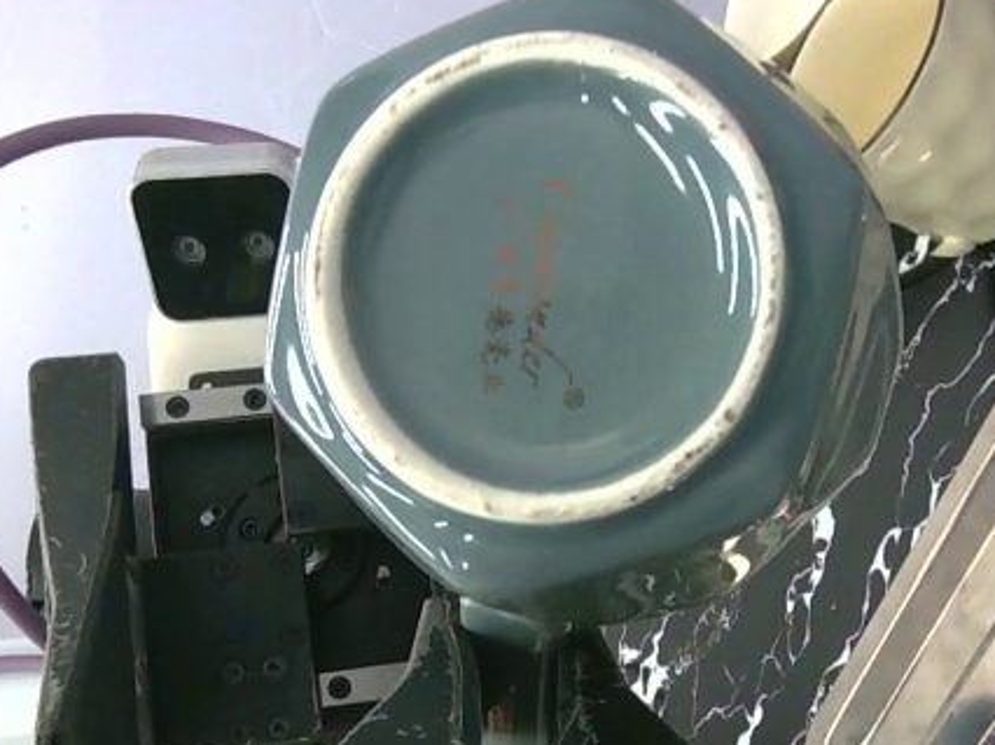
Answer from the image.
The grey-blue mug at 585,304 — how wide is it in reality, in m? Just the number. 0.056
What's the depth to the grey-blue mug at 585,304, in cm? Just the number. 8.4
